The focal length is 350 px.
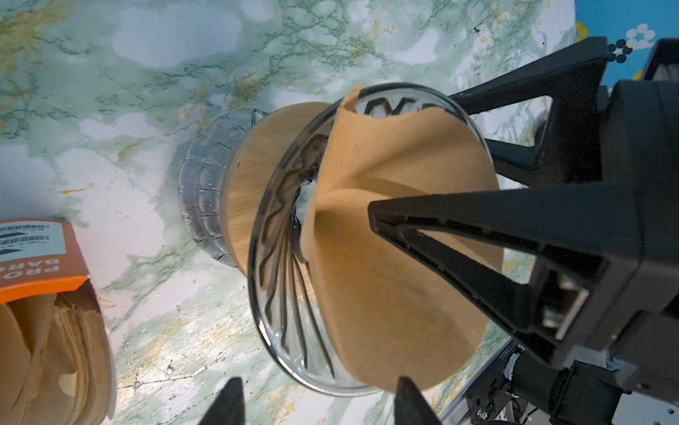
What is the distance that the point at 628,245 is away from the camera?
8.5 centimetres

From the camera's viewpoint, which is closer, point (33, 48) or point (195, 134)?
point (33, 48)

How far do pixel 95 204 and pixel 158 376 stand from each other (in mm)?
126

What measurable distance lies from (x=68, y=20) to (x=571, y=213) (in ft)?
0.860

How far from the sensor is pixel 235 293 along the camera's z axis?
10.99 inches

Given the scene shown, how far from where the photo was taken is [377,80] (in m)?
0.328

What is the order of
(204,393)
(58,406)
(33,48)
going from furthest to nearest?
1. (204,393)
2. (33,48)
3. (58,406)

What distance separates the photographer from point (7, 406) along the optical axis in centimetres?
15.3

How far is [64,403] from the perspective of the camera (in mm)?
156

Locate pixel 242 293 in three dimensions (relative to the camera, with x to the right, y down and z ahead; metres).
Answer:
(-0.078, 0.060, 0.282)

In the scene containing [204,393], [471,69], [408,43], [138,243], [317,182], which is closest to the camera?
[317,182]

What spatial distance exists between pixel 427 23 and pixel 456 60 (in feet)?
0.182

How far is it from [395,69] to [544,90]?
0.707ft

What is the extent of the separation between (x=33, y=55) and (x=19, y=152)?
5.2cm

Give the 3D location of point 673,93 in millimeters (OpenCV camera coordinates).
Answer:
(101, -34, 112)

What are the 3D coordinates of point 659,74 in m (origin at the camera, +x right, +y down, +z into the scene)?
(0.115, -0.047, 0.132)

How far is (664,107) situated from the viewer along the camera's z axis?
0.109m

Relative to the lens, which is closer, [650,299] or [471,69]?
[650,299]

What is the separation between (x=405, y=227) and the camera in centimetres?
13.1

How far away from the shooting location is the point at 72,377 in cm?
14.8

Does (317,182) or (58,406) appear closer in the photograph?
(317,182)

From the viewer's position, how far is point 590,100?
0.140 m

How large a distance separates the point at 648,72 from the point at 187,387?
1.048 feet
